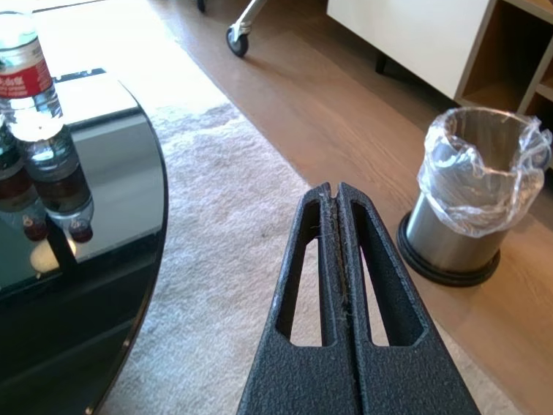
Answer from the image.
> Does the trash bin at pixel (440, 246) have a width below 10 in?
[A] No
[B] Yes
B
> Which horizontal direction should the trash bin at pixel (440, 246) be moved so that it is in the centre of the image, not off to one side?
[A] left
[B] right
A
